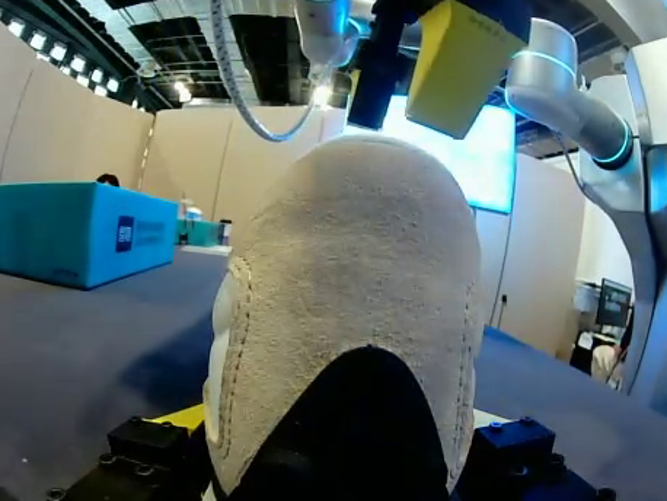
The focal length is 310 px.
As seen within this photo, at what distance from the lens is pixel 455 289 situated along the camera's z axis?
3.31 inches

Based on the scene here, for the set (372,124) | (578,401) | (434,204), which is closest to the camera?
(434,204)

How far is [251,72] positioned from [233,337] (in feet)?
16.584

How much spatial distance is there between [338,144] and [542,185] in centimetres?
275.6

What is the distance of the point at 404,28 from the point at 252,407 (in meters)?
0.200

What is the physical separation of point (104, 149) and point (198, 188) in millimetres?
972

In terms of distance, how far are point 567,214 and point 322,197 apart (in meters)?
2.908

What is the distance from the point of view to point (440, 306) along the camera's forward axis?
0.265ft

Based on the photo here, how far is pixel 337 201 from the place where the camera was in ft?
0.282

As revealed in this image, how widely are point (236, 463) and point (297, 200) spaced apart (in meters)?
0.075

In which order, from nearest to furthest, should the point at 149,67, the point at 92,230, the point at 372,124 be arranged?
the point at 372,124 → the point at 92,230 → the point at 149,67

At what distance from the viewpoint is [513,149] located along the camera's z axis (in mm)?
1485

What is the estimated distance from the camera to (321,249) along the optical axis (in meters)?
0.082

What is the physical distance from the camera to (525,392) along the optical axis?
0.221 m

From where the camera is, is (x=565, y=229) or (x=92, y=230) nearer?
(x=92, y=230)

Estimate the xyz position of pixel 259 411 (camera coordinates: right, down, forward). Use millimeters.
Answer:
(-18, 39, 66)

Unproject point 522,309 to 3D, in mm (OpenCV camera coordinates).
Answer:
(1580, 451, 2196)

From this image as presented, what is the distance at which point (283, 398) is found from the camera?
0.220 feet

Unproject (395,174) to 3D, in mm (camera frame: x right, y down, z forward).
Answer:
(18, -23, 89)

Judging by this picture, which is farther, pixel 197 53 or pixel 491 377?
pixel 197 53

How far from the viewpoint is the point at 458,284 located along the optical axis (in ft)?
0.279

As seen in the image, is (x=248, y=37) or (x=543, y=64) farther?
(x=248, y=37)

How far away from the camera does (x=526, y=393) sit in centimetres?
21.7
